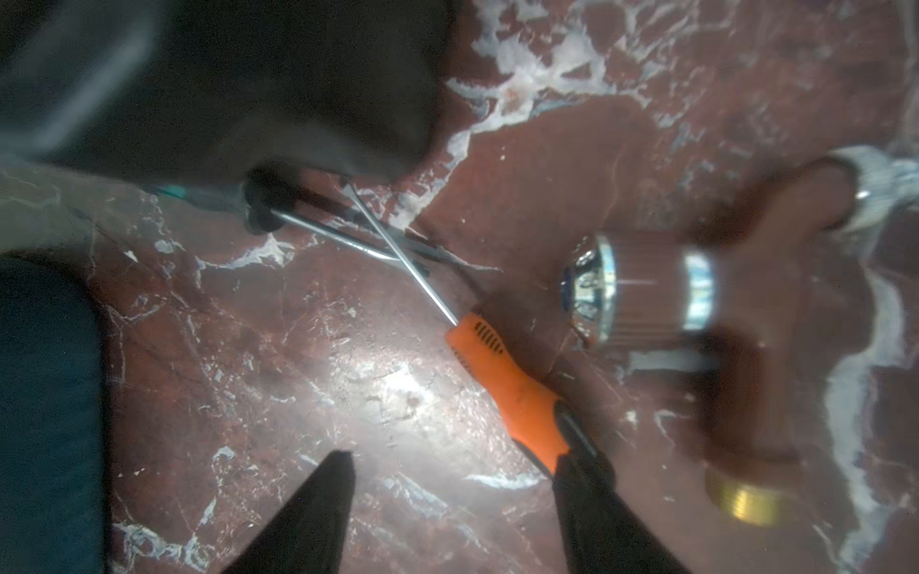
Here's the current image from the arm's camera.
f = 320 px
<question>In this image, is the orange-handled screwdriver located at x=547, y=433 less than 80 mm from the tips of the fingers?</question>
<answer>Yes</answer>
